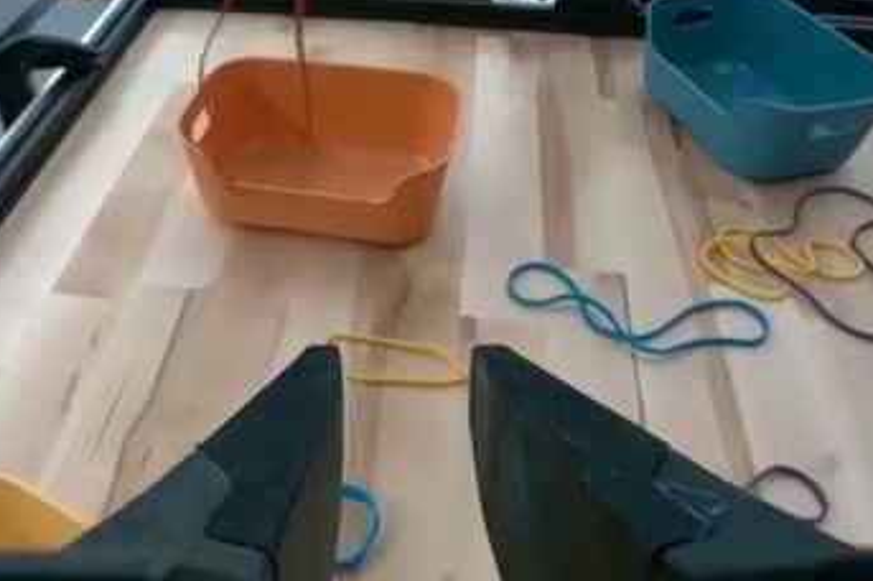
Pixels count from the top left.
Do you know how wide the teal basket at column 792, row 62 is?
A: 7.5 centimetres
B: 16.3 centimetres
C: 3.5 centimetres
D: 1.6 centimetres
=> B
